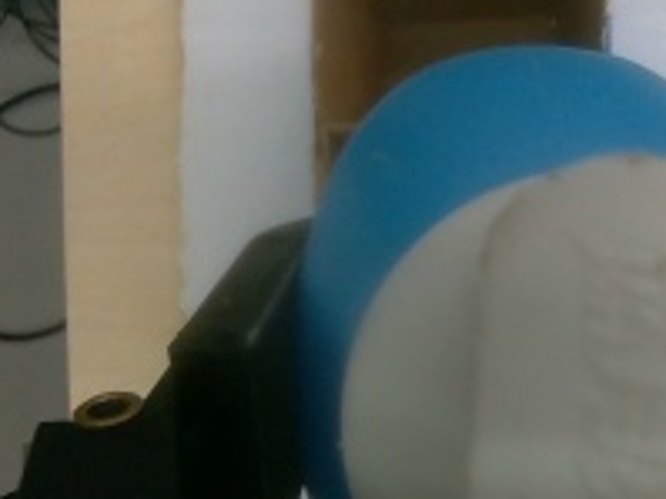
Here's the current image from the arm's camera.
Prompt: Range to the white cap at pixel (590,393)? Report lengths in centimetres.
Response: 5.7 centimetres

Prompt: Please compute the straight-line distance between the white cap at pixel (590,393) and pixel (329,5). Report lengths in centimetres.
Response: 24.0 centimetres

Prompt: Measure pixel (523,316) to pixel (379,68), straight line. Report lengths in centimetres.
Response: 34.0 centimetres

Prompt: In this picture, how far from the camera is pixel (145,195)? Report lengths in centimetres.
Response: 46.8 centimetres

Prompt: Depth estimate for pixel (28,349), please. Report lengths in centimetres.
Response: 126.0 centimetres

